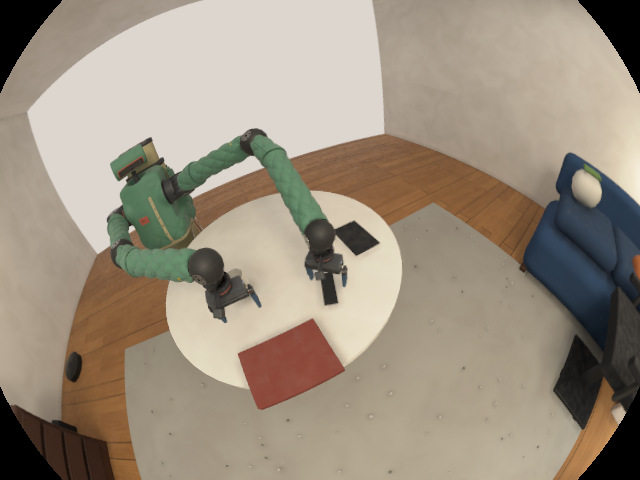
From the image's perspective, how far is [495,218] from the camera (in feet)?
5.131

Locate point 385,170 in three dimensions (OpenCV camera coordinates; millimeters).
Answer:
(817, -867, 2466)

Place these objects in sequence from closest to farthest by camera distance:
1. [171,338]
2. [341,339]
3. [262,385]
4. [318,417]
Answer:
[262,385] → [341,339] → [318,417] → [171,338]

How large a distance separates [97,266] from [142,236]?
2.620 meters

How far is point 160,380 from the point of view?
87.1cm

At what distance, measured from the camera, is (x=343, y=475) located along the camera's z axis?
505 mm

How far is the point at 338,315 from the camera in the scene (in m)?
0.688

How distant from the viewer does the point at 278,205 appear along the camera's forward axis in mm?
1263

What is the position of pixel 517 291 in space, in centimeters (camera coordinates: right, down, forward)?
(136.2, 35.5, 98.1)

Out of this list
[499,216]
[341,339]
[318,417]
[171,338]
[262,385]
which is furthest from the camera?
[499,216]

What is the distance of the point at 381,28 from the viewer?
222.9 cm

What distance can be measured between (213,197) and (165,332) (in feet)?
6.446

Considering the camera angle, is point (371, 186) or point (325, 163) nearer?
point (371, 186)

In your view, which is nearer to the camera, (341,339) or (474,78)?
(341,339)

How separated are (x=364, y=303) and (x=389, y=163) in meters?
2.409

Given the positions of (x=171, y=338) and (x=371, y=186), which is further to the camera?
(x=371, y=186)

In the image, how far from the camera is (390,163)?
8.576 ft

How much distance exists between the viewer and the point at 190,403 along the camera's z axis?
786 mm

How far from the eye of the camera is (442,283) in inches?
46.58

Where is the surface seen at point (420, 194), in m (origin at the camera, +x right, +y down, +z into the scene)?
(1.036, -0.469, 1.986)

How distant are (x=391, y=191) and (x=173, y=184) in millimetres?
1931

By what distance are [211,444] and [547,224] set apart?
2451mm

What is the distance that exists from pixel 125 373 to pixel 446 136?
14.905ft
